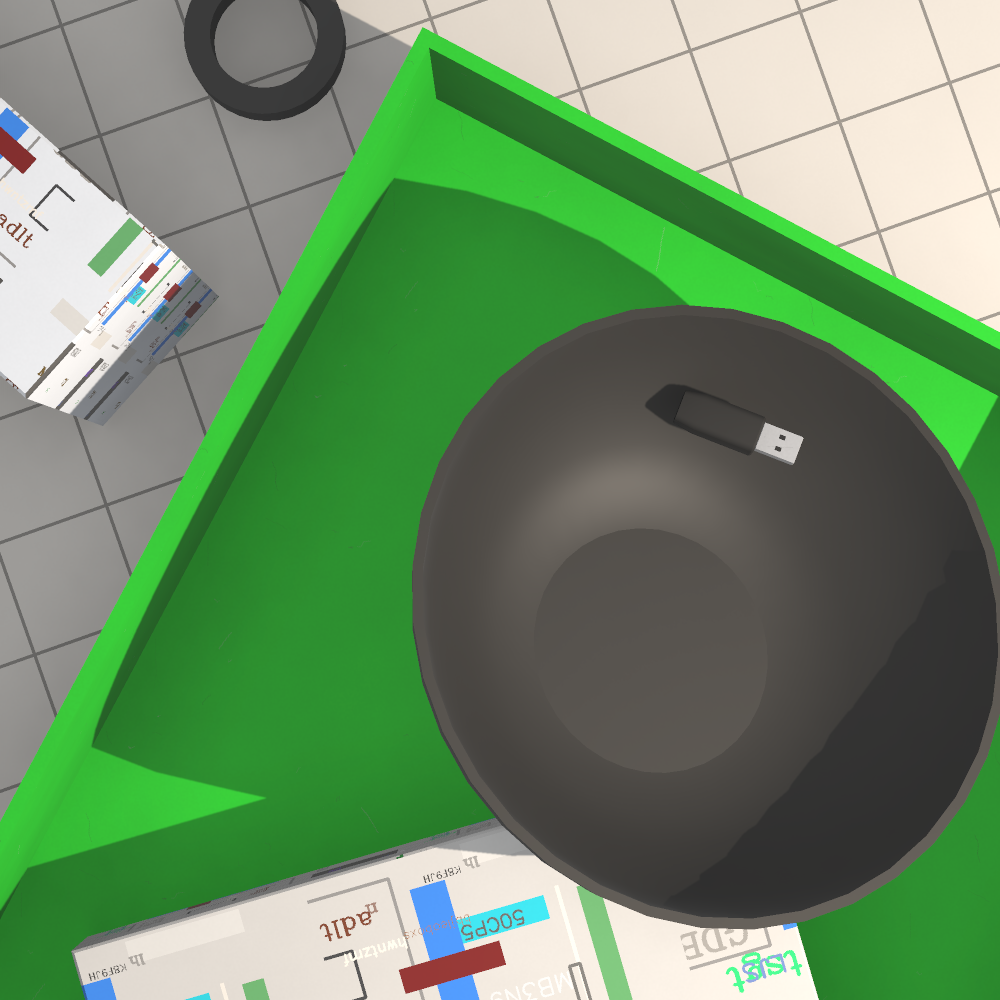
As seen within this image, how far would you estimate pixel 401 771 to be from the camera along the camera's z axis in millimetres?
1193

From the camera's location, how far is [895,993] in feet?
3.909

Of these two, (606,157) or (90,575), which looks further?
(90,575)

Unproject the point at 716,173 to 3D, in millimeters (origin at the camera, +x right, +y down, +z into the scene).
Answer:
(65, -98, 1199)

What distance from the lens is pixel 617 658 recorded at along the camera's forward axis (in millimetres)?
1138

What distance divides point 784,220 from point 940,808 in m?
0.170

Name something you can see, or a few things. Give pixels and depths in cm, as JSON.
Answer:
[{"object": "plug", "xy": [735, 427], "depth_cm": 113.0}]

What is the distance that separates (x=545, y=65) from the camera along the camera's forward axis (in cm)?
120.0

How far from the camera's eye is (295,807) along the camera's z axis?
1193 mm

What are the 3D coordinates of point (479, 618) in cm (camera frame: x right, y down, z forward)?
(-0.6, 3.3, 112.1)

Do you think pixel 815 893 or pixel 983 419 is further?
pixel 983 419

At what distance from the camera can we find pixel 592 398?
3.708 ft

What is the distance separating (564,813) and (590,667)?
1.86 inches

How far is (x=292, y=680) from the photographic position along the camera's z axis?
46.99 inches

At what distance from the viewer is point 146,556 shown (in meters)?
1.077

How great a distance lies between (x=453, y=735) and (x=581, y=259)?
19.4cm

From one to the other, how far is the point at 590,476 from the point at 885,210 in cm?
13.3
